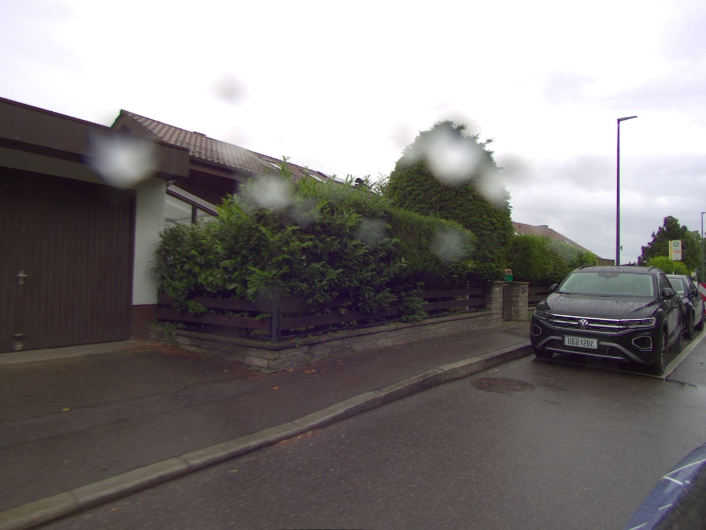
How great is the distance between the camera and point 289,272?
5950 mm

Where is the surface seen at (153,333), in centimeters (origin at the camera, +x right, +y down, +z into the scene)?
(-314, 104, 673)

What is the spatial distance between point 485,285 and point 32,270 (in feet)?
28.7

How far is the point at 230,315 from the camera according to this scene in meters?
6.13

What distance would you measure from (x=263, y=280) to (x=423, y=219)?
11.5ft

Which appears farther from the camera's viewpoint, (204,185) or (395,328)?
(204,185)

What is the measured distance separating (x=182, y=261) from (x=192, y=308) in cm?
79

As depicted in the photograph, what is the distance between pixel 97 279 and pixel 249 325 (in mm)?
2387

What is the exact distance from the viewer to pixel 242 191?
591 cm

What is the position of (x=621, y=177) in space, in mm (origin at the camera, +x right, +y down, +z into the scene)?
(11660, -3667, 19858)

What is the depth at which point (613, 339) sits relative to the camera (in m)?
6.43

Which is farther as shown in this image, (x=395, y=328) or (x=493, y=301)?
(x=493, y=301)

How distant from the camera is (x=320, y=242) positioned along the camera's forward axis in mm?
6661

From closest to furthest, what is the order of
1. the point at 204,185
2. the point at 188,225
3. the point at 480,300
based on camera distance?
the point at 188,225 < the point at 480,300 < the point at 204,185

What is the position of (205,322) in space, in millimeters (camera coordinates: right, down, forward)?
(-2225, 827, 6488)

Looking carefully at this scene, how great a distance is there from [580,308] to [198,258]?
5675 millimetres

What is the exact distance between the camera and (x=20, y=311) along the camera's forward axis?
17.7 feet

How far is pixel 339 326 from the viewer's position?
7.26 meters

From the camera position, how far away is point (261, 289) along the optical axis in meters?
5.63

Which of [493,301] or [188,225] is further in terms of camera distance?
[493,301]

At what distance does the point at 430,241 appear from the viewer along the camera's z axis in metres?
8.11

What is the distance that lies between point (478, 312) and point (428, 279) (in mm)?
2021

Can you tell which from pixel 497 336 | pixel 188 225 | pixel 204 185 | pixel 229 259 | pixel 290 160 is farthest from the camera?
pixel 204 185
